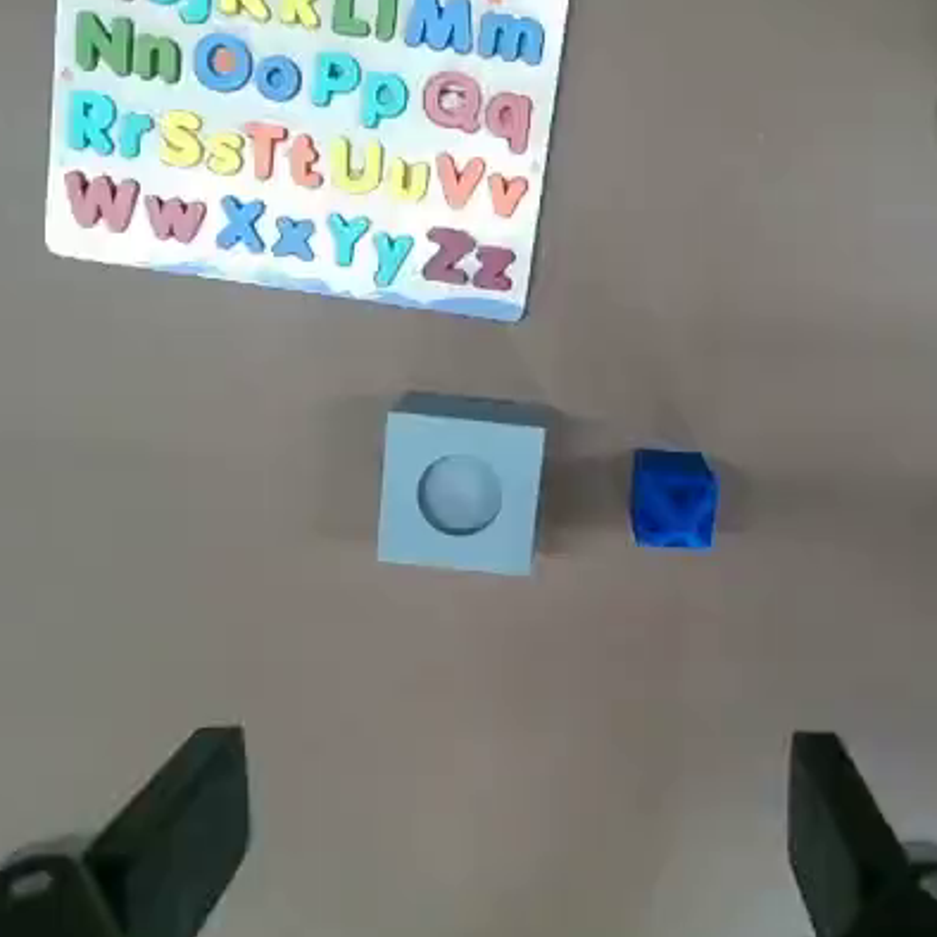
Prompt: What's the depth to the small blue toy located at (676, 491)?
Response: around 542 millimetres

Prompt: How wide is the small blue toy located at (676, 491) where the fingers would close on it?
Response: around 51 millimetres

